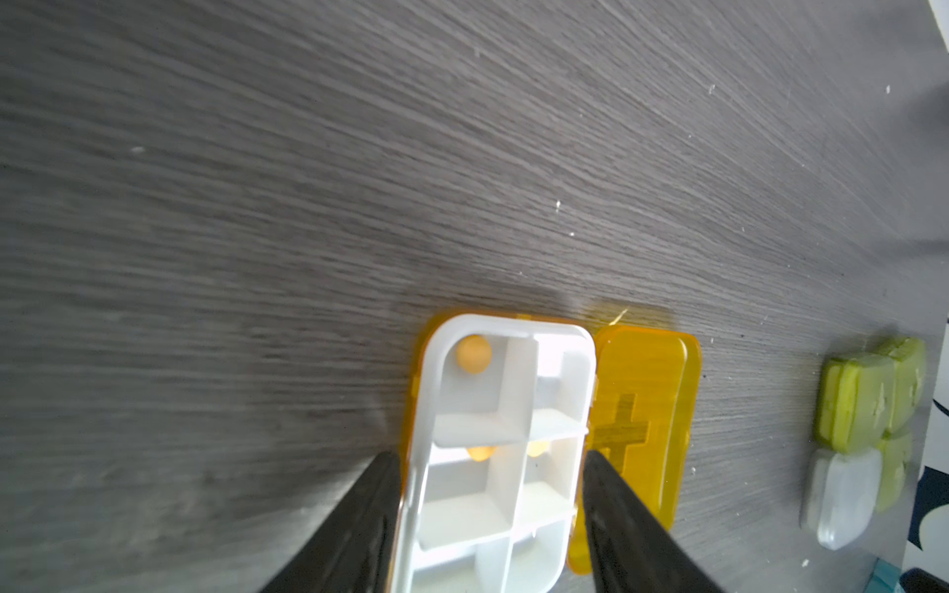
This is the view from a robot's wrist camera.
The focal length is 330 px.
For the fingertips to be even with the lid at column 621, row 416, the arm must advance 1.6 inches.
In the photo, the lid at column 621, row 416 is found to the right of the gripper.
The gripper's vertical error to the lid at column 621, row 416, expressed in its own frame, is 0.9 inches down.
